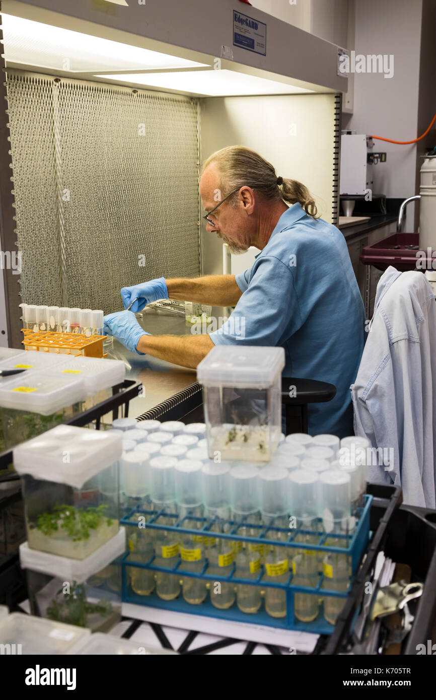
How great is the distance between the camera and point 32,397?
0.94 metres

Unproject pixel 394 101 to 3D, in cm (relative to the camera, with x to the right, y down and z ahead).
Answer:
(157, -221, 561)

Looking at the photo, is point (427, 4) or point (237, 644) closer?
point (237, 644)

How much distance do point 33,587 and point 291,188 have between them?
165 cm

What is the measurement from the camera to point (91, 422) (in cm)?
117

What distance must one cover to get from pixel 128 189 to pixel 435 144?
15.2 feet

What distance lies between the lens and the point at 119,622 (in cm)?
91

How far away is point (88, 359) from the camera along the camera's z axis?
1.14 m

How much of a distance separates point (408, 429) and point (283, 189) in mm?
987

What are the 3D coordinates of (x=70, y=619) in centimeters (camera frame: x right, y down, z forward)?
(-20, 36, 83)

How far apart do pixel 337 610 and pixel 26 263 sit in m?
1.42

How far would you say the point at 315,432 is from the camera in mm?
1936

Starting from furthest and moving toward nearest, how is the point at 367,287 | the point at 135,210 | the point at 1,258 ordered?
the point at 367,287, the point at 135,210, the point at 1,258

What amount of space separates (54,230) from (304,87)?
3.55ft

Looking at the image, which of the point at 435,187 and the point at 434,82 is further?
the point at 434,82

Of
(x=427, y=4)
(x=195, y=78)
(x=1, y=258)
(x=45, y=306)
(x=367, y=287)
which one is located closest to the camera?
(x=1, y=258)

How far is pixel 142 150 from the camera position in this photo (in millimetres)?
2510

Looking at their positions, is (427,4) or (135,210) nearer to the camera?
(135,210)

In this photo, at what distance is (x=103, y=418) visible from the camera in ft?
4.00

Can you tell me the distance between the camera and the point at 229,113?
107 inches

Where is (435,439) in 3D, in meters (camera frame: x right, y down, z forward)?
(0.61, 0.25, 1.76)

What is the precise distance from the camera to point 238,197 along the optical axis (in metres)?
2.04

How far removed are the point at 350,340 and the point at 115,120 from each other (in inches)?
46.8
